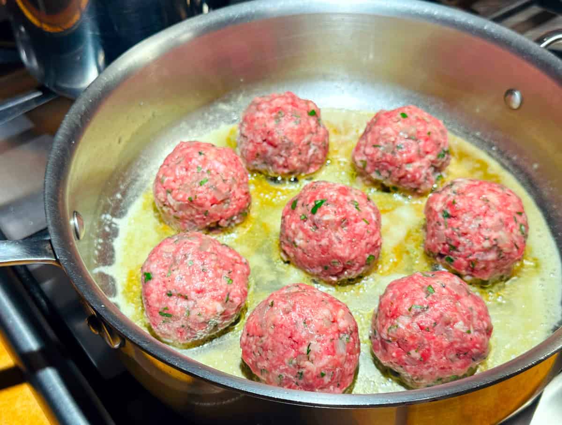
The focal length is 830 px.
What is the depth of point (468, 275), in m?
0.426
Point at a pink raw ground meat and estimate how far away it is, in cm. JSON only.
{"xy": [430, 329], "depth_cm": 37.1}
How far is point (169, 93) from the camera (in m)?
0.488
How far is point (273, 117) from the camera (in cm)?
46.0
